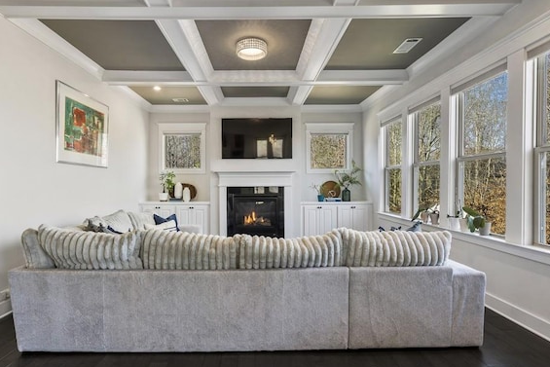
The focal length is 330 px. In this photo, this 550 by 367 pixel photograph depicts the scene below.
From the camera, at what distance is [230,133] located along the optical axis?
6.03 meters

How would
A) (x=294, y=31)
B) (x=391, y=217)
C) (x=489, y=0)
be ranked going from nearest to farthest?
(x=489, y=0) < (x=294, y=31) < (x=391, y=217)

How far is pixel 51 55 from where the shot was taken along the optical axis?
3.39m

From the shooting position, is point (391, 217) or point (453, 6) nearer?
point (453, 6)

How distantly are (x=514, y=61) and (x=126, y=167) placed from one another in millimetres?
5179

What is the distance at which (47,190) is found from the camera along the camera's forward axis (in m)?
3.33

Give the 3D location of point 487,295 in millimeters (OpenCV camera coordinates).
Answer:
(1982, 1047, 3184)

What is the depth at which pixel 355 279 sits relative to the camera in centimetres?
224

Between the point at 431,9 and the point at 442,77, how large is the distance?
1348 millimetres

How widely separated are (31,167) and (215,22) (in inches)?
89.4

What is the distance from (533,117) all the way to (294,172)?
151 inches

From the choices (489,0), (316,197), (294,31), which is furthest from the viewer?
(316,197)

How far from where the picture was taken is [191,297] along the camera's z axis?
7.13 ft

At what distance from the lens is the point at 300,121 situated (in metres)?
6.30

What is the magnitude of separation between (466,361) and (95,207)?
14.1ft

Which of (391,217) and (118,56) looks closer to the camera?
(118,56)

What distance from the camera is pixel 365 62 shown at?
14.1 feet

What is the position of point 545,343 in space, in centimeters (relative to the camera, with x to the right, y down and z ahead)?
(194, 115, 247)

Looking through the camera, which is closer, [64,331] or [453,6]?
[64,331]

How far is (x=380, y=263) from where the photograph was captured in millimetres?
2291

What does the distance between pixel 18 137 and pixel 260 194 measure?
382 cm

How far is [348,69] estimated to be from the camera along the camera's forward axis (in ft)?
14.9

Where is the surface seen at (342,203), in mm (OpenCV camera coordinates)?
(1244, 379, 6210)
